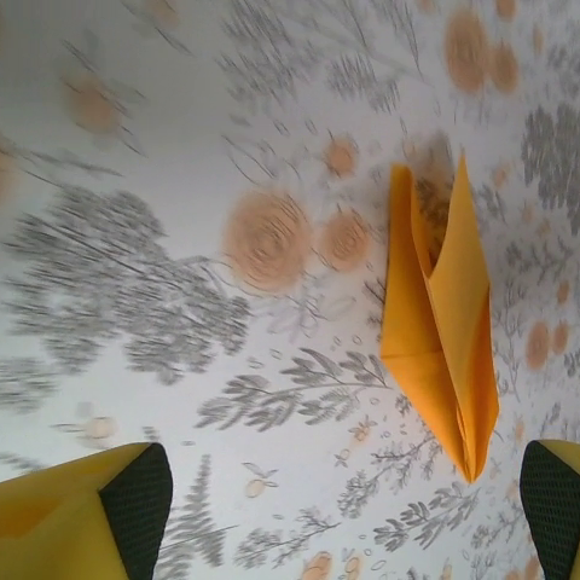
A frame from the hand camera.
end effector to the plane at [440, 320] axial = 14.7 cm.
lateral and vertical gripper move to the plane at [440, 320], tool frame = 5.2 cm to the right, then 5.0 cm down.
